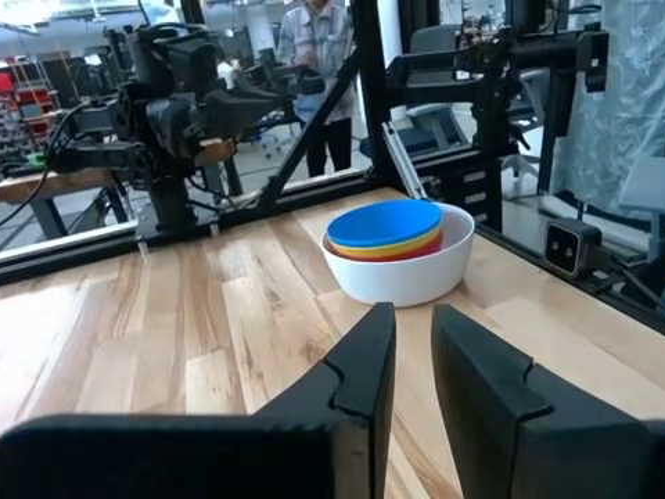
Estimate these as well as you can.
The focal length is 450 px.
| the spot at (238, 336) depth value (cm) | 44.8 |
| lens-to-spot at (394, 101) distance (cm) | 77.0 |
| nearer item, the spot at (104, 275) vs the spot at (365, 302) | spot at (365, 302) |
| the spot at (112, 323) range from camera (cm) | 52.1 |
